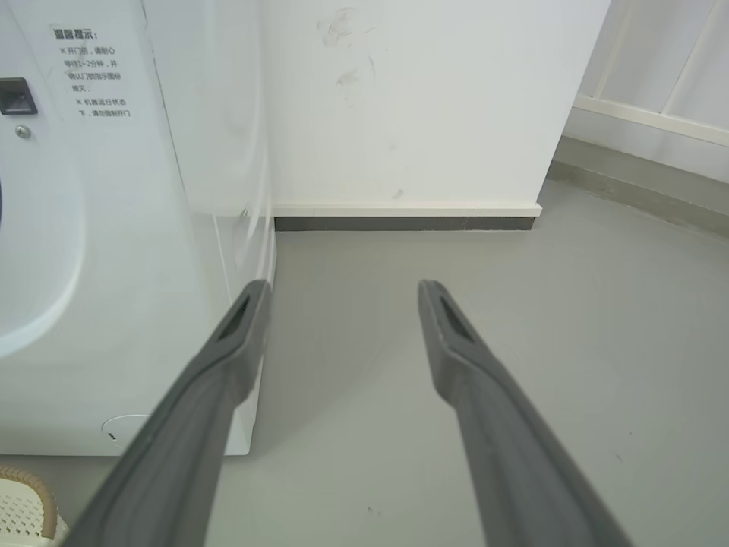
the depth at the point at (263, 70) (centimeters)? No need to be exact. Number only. 75
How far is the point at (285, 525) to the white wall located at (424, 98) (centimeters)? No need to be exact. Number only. 81
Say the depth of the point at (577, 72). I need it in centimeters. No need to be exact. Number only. 81
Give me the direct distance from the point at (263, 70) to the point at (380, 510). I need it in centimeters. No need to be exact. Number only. 80
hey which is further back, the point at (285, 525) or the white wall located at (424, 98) white wall located at (424, 98)
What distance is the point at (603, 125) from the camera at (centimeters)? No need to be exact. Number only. 136
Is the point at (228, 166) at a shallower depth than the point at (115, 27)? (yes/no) no
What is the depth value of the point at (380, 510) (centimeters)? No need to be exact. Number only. 49
